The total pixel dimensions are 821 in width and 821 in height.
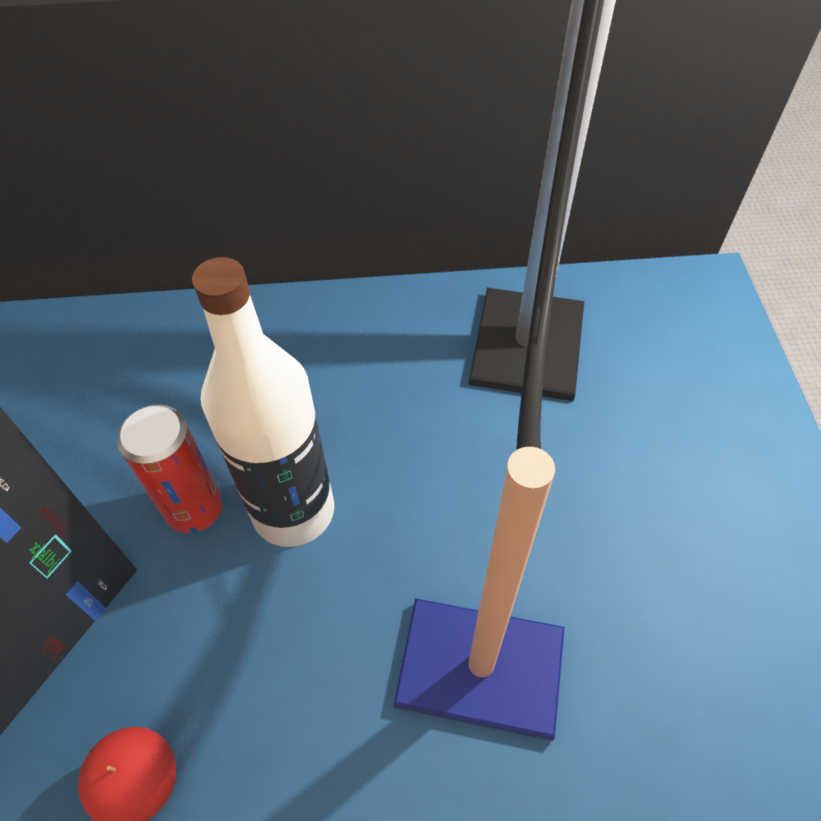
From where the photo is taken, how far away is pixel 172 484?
0.59m

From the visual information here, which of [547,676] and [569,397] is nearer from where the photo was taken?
[547,676]

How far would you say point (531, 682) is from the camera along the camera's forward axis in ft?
1.90

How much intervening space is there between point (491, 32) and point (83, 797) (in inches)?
27.21

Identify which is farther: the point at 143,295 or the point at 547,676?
the point at 143,295

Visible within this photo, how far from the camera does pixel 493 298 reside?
2.623 feet

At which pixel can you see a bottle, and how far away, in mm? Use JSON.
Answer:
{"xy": [261, 414], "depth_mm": 497}

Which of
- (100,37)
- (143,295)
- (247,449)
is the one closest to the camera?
(247,449)

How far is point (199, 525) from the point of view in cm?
65.5

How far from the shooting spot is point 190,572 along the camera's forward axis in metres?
0.65

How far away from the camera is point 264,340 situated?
0.48 m

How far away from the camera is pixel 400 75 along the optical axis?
2.286 ft

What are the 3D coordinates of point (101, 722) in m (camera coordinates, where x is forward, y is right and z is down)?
(0.580, -0.241, 0.243)

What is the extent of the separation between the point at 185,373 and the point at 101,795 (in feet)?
1.31

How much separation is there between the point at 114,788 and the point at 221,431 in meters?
0.25

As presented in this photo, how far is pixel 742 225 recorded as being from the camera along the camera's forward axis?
2.00 metres

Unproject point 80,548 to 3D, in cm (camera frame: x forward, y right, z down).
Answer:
(56.2, -24.9, 10.4)

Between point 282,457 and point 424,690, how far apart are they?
214mm
